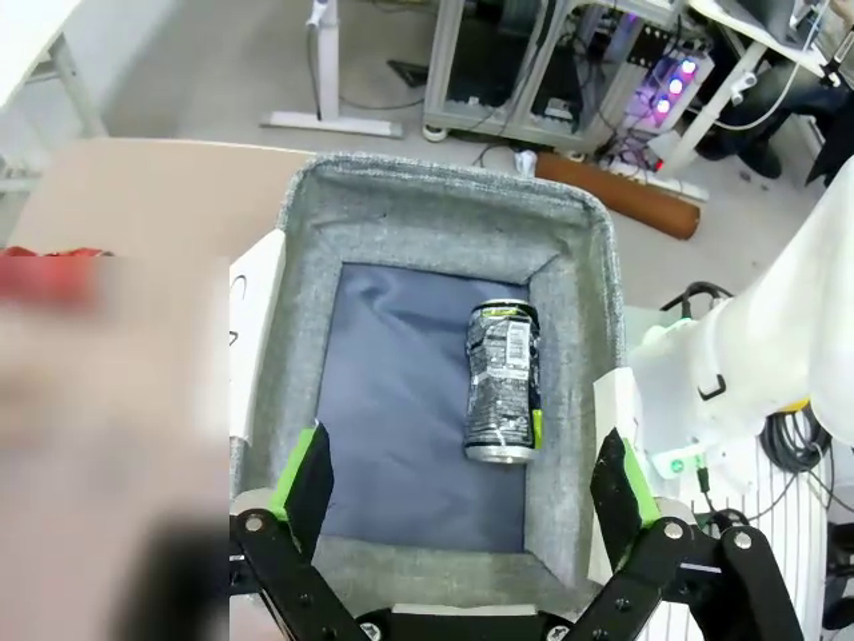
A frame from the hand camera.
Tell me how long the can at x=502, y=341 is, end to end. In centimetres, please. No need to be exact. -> About 11 centimeters.
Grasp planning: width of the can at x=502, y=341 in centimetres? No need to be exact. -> About 5 centimeters.
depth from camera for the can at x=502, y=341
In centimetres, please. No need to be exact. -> About 34 centimeters.
